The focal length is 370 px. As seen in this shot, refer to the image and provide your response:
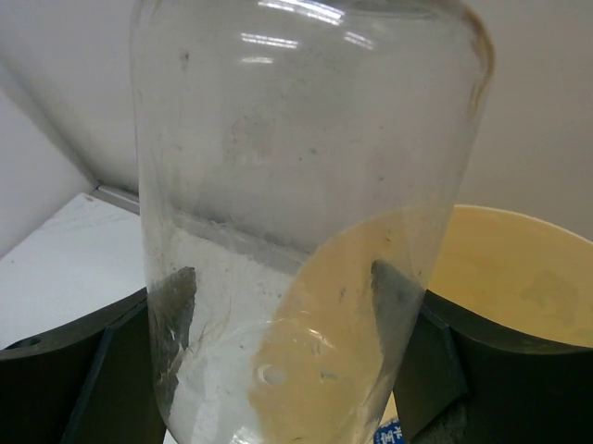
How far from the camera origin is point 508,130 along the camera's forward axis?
11.12 inches

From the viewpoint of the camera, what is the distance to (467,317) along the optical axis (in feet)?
0.288

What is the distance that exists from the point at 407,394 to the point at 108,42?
567 mm

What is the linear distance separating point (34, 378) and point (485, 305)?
32.6 centimetres

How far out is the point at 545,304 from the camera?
10.67 inches

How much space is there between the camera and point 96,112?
672mm

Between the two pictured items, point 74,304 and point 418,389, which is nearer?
point 418,389

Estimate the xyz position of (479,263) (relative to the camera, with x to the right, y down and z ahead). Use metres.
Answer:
(0.142, 0.030, 0.285)

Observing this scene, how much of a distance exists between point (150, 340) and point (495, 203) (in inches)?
12.94

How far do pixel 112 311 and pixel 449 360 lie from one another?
0.083m

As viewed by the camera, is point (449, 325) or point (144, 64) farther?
point (144, 64)

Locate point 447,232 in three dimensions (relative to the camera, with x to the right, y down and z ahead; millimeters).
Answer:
(114, 6, 278)

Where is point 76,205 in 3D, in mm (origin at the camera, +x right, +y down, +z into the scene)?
(-525, -45, 859)

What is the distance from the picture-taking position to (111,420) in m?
0.082

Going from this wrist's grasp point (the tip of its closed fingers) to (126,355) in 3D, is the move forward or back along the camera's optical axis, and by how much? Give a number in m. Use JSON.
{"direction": "back", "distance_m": 0.061}

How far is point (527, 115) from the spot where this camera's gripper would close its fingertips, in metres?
0.232

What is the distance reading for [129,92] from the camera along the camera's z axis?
55.5cm

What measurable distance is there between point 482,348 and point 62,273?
81.5cm

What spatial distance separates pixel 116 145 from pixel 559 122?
73.0cm

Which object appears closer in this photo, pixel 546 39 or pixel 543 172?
pixel 546 39

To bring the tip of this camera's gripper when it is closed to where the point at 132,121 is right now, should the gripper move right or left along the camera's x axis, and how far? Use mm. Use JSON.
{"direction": "left", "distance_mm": 274}

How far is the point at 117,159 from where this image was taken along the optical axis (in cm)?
78.4

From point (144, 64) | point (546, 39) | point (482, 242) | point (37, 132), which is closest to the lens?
point (546, 39)

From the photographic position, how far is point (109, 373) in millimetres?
81

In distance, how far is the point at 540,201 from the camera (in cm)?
30.9

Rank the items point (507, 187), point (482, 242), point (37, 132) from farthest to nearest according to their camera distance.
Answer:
point (37, 132) > point (507, 187) > point (482, 242)

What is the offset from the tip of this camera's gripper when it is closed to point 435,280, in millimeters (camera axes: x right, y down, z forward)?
(123, 29, 163)
